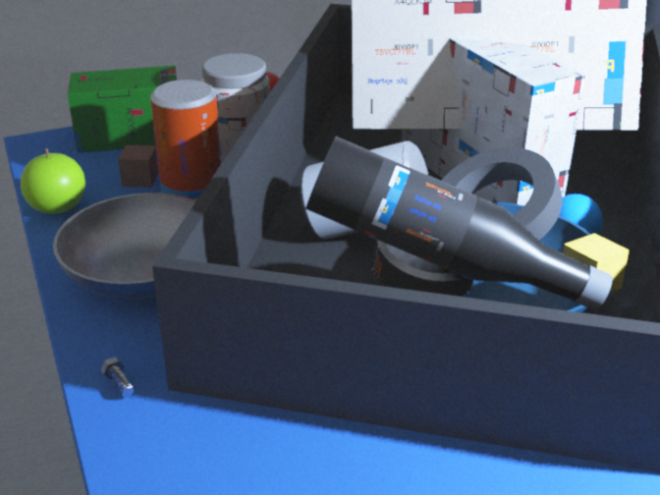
What's the range from the camera to the cube near 138,166?
Approximately 95.5 cm

Which is nearest the camera out of the bolt near 117,375 and the bowl near 120,243?
The bolt

Say the depth of the bottle near 444,225.
Approximately 64.4 cm

Tell me how far into the scene pixel 297,341 sits, measured from the camera.
Approximately 64.0 cm

Say how far the bottle near 444,225 is from the cube near 138,166.
Approximately 43.2 cm

How far is pixel 297,341 away from the bowl near 120,243?
Approximately 29.4 cm

